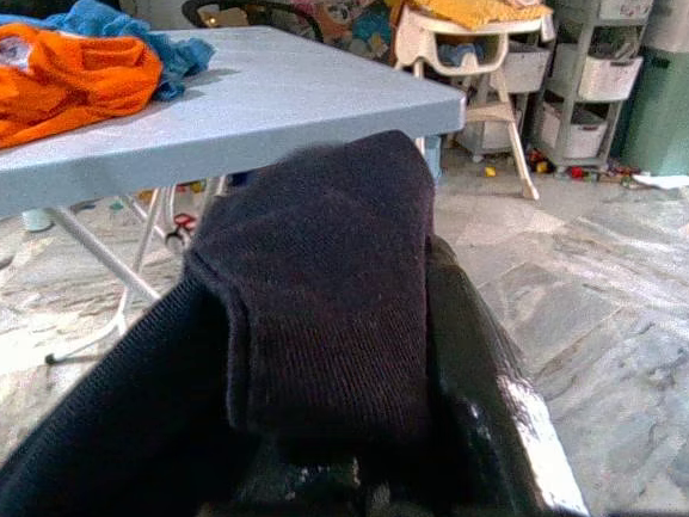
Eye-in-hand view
Say the depth of point (252, 148).
Options: 0.328 m | 0.745 m | 0.494 m
0.494 m
Say the depth of point (653, 474).
Options: 1.883 m | 0.957 m
0.957 m
Say the depth of point (49, 22).
Options: 0.573 m | 2.015 m | 1.074 m
0.573 m
Say the depth of point (670, 432).
Options: 0.250 m | 1.035 m | 2.105 m | 0.509 m
1.035 m
Say the depth of point (174, 139).
Options: 0.874 m | 0.459 m | 0.241 m
0.459 m
